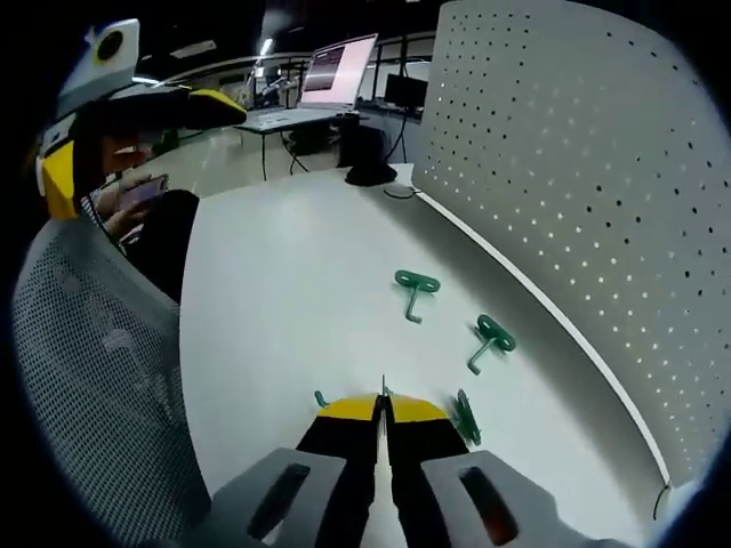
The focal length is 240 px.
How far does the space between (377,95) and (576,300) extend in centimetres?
522.5

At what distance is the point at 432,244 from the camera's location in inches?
11.94

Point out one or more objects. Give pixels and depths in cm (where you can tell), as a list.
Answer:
- white table (286,297): 21.7 cm
- pegboard (594,194)

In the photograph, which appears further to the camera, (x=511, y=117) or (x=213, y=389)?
(x=511, y=117)

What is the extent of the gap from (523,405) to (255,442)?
208 mm

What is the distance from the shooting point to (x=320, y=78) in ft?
1.804

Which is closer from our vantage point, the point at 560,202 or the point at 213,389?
the point at 213,389

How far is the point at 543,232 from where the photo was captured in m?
0.225

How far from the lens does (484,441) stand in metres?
0.136

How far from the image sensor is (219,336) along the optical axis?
175mm

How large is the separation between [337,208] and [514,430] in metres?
0.350

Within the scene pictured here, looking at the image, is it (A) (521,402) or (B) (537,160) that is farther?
(B) (537,160)

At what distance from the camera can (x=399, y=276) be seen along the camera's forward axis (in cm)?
23.3

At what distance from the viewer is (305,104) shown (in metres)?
0.632

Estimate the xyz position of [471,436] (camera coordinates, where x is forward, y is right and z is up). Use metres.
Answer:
(0.134, 0.063, -0.109)

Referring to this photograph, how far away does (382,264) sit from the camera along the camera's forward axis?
0.265m

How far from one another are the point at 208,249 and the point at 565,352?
443 mm

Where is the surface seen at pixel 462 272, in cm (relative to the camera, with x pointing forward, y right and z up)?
(26.9, 9.5, 0.9)
